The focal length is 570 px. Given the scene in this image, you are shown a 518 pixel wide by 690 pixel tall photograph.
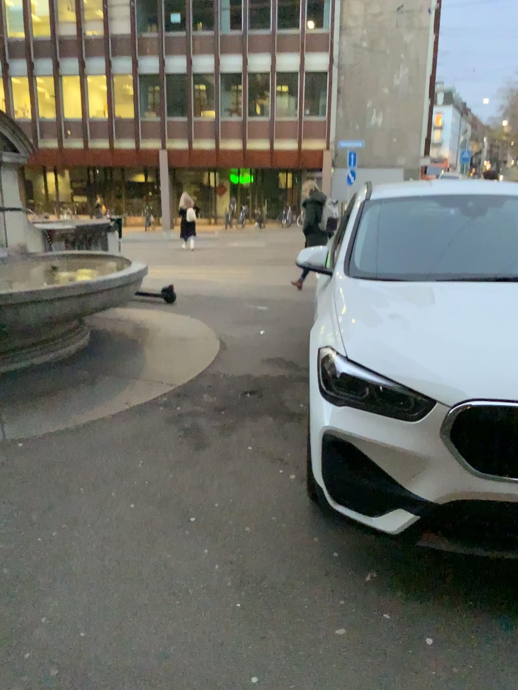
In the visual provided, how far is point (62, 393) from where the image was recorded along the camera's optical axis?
4.22 metres

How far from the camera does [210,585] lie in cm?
220

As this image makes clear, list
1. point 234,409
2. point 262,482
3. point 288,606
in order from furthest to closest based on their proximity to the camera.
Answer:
point 234,409 → point 262,482 → point 288,606

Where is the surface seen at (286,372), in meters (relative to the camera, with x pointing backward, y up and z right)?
(-4.77, -0.29, 0.23)

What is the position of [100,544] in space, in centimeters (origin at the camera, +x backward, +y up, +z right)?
(-244, -88, -67)

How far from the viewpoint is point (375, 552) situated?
239 cm

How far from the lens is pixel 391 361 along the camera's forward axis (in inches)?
85.3

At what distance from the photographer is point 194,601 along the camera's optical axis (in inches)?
83.3

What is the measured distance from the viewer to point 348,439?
2.18 m

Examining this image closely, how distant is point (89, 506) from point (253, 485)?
2.68ft

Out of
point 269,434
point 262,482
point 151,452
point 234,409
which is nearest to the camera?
point 262,482

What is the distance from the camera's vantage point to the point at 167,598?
2127 mm

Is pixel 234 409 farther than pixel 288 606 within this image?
Yes

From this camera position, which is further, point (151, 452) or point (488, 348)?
point (151, 452)

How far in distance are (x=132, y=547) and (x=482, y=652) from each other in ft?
4.56

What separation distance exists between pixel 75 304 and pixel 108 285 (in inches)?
14.1

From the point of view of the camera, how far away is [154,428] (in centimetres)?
366

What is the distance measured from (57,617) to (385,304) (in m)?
1.82

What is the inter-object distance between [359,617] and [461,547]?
0.44 m

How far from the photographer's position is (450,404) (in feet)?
6.57

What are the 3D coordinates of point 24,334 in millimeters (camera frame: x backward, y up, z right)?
(-4375, 24, -1777)

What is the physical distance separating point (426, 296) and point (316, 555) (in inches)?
49.4
